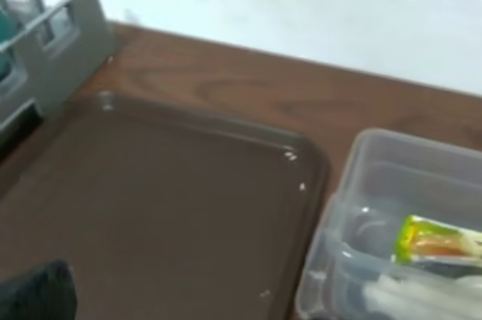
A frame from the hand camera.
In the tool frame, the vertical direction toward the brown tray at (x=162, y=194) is down.
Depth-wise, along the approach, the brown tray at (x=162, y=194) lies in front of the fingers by 31.7 centimetres.
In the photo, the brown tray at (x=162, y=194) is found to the left of the gripper.
